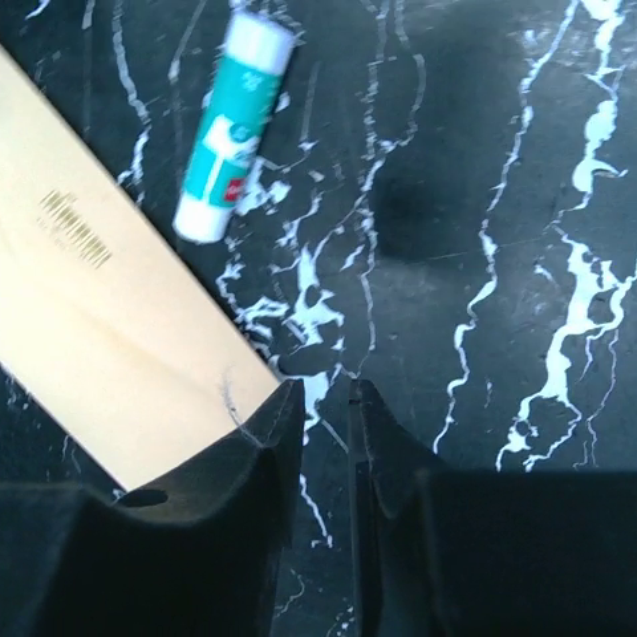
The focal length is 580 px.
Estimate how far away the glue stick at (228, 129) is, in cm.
18.1
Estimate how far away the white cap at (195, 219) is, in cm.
19.3
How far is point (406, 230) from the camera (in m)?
0.21
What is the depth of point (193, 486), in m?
0.08
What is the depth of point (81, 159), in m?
0.21
